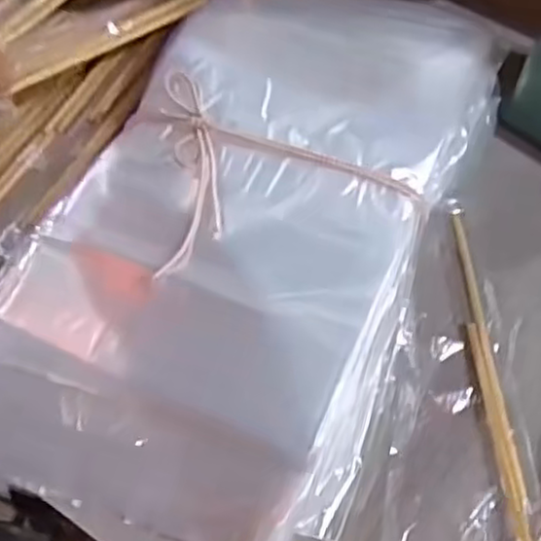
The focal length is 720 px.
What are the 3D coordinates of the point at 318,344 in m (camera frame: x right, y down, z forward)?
(0.028, 0.043, 0.401)

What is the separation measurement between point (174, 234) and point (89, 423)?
122 millimetres

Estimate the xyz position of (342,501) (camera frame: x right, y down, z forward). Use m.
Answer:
(0.040, 0.128, 0.383)

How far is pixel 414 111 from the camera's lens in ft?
1.592

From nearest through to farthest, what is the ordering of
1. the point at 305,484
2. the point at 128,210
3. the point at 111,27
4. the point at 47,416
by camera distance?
the point at 305,484
the point at 47,416
the point at 128,210
the point at 111,27

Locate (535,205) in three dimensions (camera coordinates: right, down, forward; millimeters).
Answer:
(187, -45, 495)

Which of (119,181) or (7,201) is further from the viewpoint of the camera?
(7,201)

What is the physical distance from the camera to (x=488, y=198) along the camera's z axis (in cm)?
50.1

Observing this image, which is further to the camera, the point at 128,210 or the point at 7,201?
the point at 7,201

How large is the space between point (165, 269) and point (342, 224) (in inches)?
4.33

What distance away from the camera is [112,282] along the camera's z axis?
435 mm

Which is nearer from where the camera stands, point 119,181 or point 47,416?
point 47,416

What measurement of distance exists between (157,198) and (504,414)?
252 mm

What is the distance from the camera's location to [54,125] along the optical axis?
0.560 m

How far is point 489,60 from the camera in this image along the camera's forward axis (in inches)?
20.05

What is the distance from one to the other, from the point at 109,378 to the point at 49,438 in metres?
0.047

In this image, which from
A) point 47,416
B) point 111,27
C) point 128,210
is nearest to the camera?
point 47,416

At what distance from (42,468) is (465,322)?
0.272m

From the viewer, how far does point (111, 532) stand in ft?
1.340

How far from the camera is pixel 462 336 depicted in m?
0.449

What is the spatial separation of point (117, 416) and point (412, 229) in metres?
0.208

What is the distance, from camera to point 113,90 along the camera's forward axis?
57.5 cm

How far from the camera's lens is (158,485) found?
0.404 m
